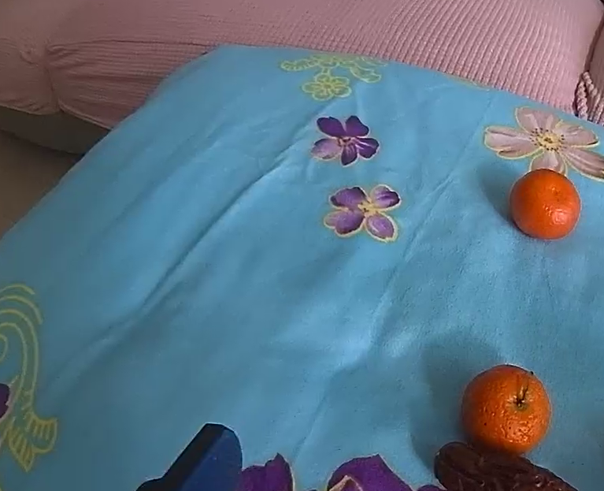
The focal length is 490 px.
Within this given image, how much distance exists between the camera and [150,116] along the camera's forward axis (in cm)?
32.5

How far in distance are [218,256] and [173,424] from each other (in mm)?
86

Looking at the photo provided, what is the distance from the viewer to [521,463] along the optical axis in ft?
0.452

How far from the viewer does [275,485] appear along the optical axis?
16.0cm

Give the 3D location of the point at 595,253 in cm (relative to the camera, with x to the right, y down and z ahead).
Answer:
(15.2, 0.2, 21.9)

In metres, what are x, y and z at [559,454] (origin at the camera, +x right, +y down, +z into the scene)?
(0.097, 0.082, 0.156)

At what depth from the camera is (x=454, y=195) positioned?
0.830 feet

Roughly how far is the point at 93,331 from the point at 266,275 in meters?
0.088

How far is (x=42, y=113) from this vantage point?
0.748 metres

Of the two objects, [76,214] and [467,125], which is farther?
[467,125]

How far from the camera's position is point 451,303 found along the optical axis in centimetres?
20.8

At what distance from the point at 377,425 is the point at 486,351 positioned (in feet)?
0.190

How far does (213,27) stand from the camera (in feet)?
1.620

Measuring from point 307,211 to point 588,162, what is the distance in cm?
18.0

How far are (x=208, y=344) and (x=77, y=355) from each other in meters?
0.064

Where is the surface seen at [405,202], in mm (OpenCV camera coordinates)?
(54, -23, 251)

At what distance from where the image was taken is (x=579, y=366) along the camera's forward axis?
18.0cm

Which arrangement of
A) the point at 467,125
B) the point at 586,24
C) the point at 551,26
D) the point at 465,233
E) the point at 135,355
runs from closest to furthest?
the point at 135,355, the point at 465,233, the point at 467,125, the point at 551,26, the point at 586,24

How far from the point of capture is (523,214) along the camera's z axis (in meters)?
0.225

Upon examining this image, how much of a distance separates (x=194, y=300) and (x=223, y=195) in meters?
0.068

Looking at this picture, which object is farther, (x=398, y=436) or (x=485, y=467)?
(x=398, y=436)

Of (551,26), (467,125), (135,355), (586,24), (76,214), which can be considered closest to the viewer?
(135,355)

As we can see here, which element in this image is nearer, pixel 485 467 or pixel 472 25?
pixel 485 467
